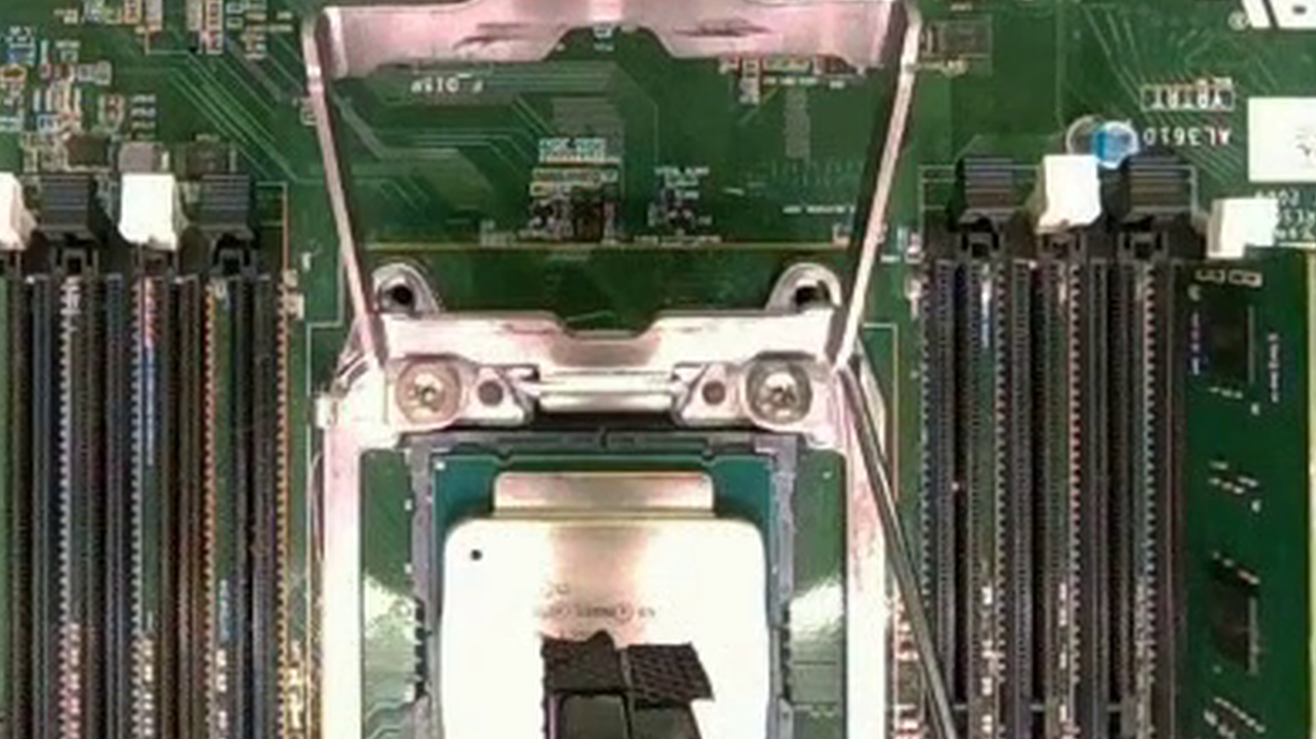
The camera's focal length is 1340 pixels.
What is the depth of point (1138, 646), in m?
0.177
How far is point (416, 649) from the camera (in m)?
0.180
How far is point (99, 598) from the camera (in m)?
0.182
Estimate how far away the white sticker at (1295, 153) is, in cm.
17.5
